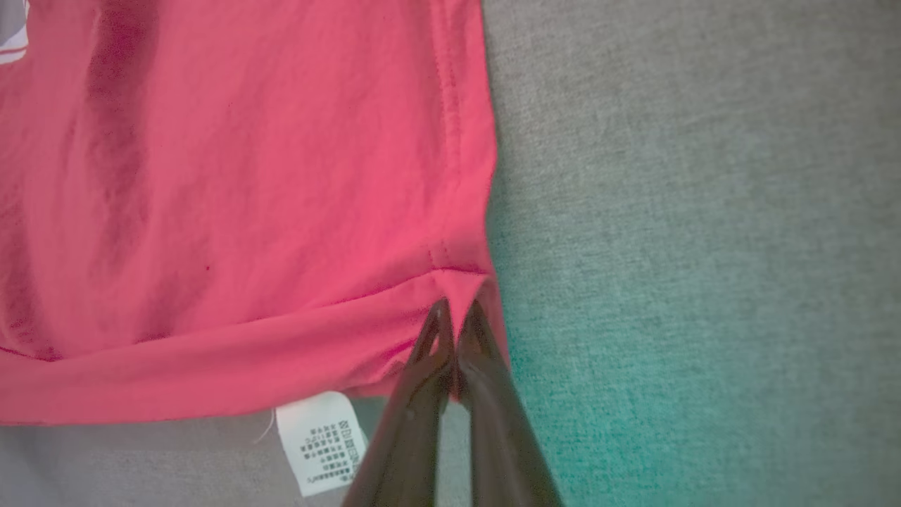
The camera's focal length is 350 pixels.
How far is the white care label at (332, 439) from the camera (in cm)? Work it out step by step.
Actual span: about 2.8 cm
Endpoints: (285, 455), (361, 430)
Apparent span = sqrt((361 - 285)^2 + (455 - 430)^2) = 80 px
Distance = focal length * actual span / apparent span = 350 * 2.8 / 80 = 12.2 cm
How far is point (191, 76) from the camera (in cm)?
14.9
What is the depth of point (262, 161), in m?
0.137
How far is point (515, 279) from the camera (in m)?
0.110
